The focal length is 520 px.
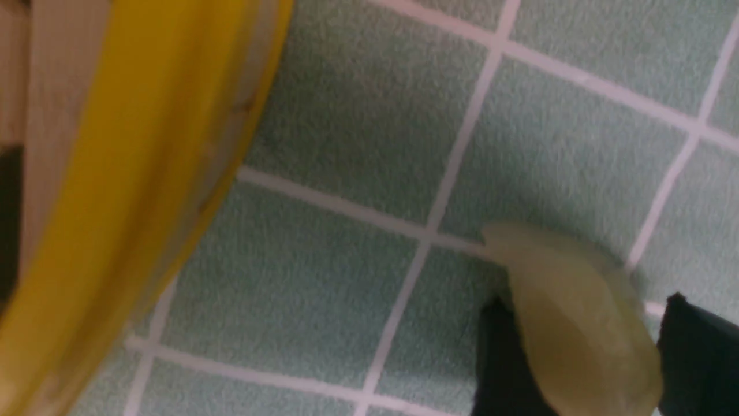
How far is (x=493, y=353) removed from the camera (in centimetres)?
9.3

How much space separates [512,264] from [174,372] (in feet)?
0.257

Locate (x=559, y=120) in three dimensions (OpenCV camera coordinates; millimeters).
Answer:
(40, -22, 117)

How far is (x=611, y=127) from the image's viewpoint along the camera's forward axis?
11.9 cm

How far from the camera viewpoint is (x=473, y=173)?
11.7 cm

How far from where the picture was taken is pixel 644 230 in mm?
126

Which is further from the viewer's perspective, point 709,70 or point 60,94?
point 709,70

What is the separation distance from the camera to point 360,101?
0.109 metres

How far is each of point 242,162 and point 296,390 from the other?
0.054m

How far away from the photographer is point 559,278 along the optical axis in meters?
0.107

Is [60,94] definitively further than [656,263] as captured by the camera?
No

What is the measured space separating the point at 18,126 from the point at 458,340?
10.0 cm

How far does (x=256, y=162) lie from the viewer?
109 millimetres

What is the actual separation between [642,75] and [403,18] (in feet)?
0.182

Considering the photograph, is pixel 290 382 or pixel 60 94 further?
pixel 290 382

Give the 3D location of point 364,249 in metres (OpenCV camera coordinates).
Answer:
(-0.004, 0.007, 0.117)

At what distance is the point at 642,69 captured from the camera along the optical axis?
0.383 feet

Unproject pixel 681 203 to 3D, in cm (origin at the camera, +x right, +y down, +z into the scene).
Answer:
(7.2, -0.3, 12.6)

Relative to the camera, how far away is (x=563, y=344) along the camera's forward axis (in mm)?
107

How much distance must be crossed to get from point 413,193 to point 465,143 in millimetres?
16
